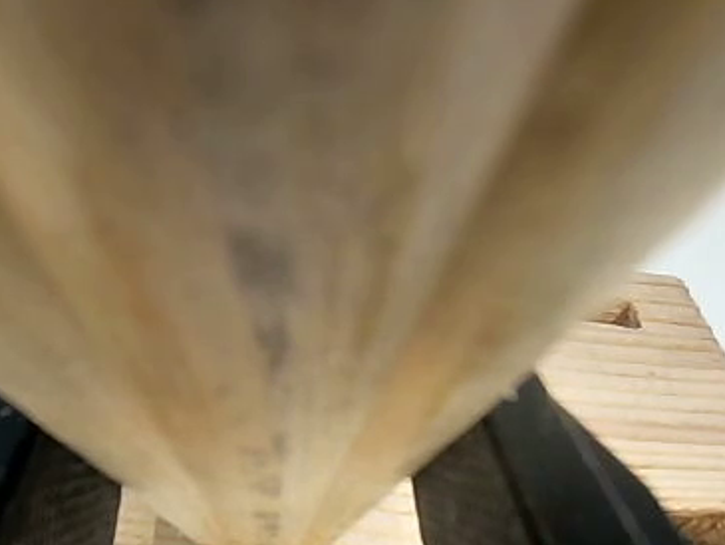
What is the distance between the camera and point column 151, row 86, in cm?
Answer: 3.6 centimetres
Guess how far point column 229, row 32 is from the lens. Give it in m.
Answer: 0.035 metres
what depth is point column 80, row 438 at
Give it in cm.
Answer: 6.4 centimetres
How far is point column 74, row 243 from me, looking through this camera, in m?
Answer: 0.044 metres
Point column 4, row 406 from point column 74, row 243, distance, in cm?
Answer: 3.2 centimetres
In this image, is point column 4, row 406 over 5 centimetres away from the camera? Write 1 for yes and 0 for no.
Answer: 1
